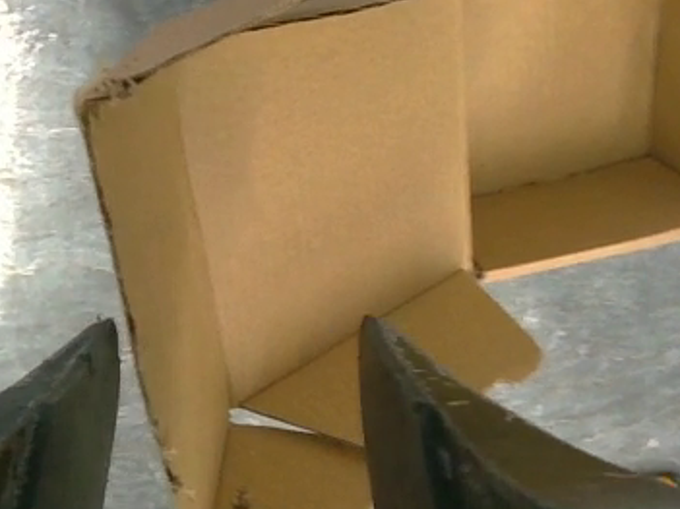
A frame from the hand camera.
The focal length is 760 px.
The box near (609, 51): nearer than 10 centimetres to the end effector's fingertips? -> no
